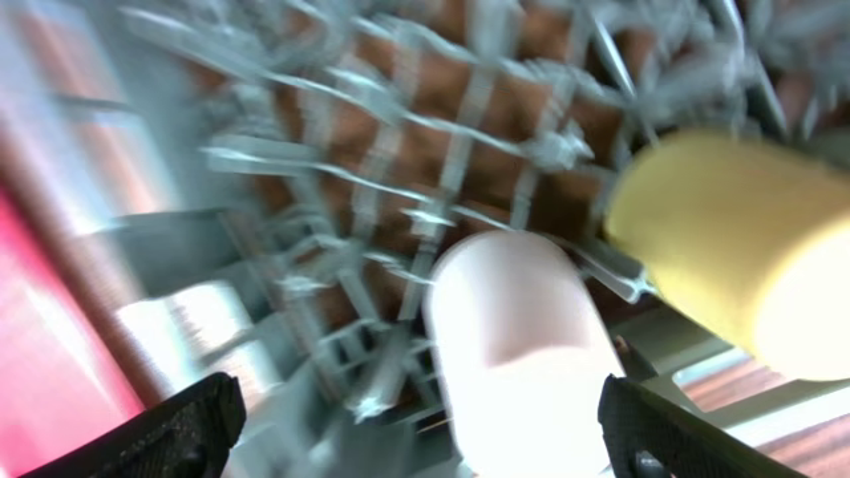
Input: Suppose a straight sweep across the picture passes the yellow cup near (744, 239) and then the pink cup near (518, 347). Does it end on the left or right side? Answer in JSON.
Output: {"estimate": "left"}
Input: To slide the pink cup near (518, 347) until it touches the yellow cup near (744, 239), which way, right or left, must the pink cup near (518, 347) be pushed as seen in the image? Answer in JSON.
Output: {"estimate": "right"}
